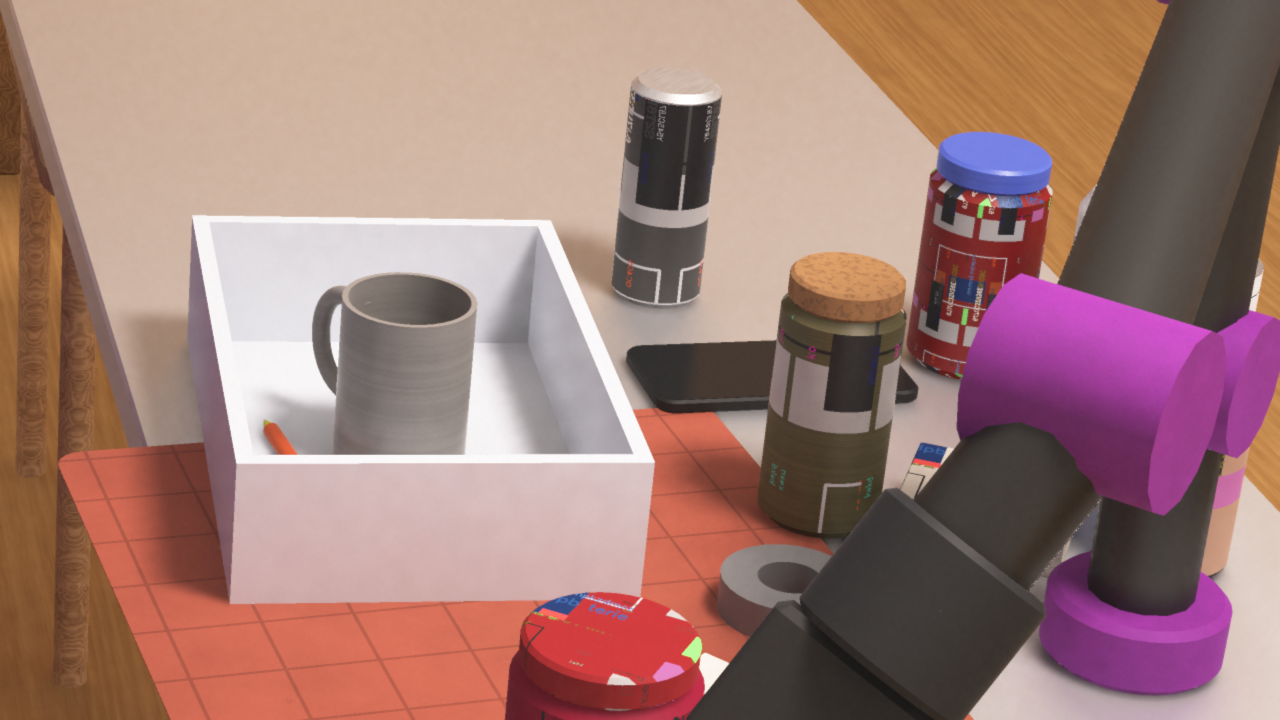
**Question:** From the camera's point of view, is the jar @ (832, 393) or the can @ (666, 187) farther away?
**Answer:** the can

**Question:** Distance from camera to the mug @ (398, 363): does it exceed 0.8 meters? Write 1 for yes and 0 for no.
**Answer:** 1

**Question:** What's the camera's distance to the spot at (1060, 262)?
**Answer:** 3.73 meters

